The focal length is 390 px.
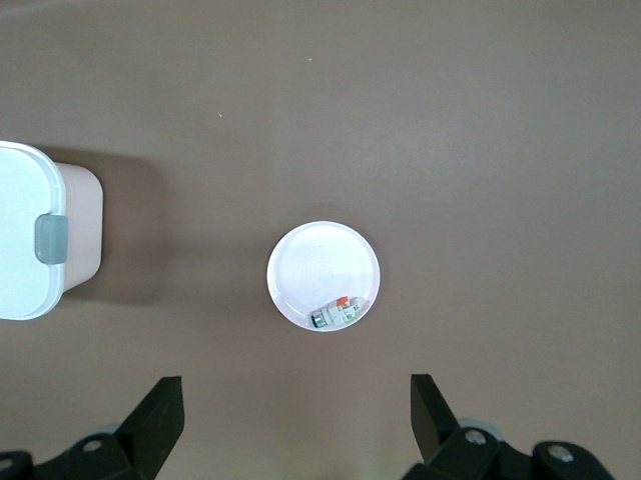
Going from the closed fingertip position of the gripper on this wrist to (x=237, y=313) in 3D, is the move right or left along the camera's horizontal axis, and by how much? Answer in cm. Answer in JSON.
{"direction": "left", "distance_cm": 13.5}

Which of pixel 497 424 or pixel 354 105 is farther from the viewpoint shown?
pixel 497 424

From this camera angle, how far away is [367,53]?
0.602m

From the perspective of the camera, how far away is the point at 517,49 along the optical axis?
59.0 cm

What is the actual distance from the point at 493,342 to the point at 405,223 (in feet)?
0.830

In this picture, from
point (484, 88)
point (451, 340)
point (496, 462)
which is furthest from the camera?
point (451, 340)

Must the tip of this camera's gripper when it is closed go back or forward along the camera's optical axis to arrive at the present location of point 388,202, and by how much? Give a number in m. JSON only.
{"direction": "forward", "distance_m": 0.466}

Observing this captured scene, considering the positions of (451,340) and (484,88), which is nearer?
(484,88)

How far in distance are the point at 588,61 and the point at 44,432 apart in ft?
3.699

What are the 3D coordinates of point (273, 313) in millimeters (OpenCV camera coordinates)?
(-83, 123, 664)

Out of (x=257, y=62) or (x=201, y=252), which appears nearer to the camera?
(x=257, y=62)

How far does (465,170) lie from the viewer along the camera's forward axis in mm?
617

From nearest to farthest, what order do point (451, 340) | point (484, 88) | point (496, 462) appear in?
1. point (496, 462)
2. point (484, 88)
3. point (451, 340)

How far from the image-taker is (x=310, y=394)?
2.229ft

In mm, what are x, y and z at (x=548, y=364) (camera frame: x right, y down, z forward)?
(382, 209, 651)

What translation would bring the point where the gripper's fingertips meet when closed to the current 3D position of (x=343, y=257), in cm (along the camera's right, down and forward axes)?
(4.4, -3.4, 47.3)

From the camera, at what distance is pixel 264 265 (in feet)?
2.145

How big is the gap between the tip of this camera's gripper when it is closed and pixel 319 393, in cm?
55.5

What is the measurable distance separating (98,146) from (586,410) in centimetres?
94.0

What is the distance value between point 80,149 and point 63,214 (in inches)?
7.42

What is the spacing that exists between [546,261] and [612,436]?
0.334 metres

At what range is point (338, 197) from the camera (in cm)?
63.3

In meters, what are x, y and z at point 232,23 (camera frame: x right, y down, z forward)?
(-0.141, -0.344, 0.605)

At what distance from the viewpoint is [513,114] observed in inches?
23.72

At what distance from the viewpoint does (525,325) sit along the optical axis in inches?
25.38

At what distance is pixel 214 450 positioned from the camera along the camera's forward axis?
0.704 m

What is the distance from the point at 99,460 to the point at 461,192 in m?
0.609
